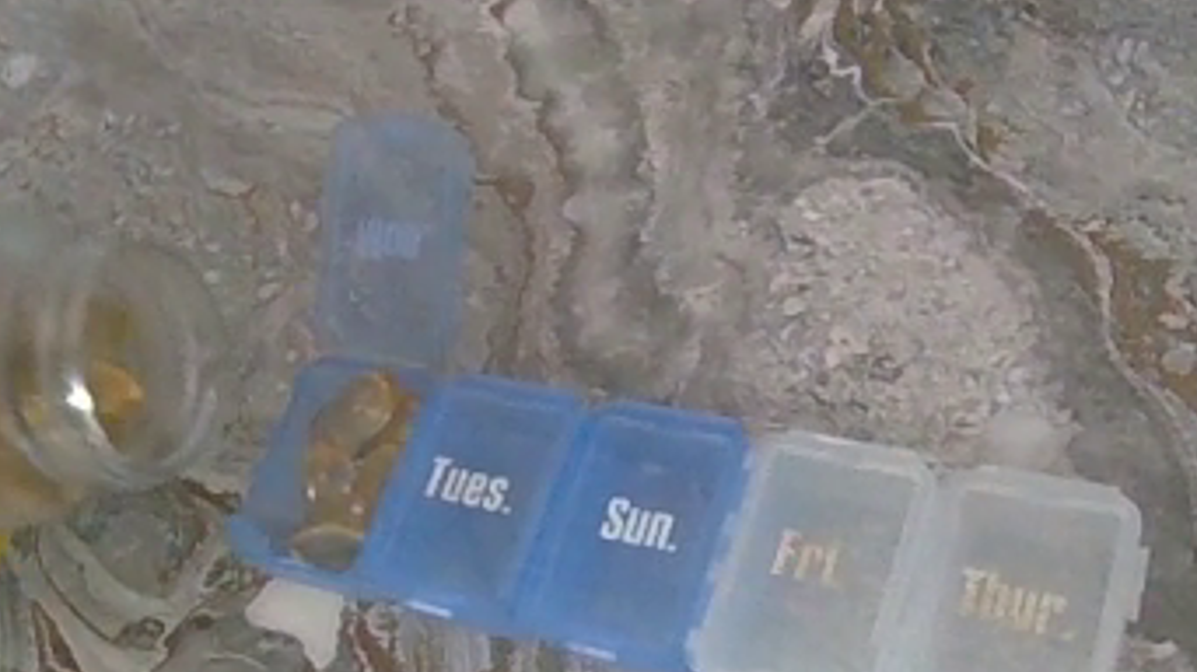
Input: If a grasp were aimed at the exact centre of this view, on which side of the gripper would the pill box at pixel (862, 589) be, left or right?
Output: Right
Input: Pushing it away from the image centre, which direction does the pill box at pixel (862, 589) go: right or left?
Output: Right
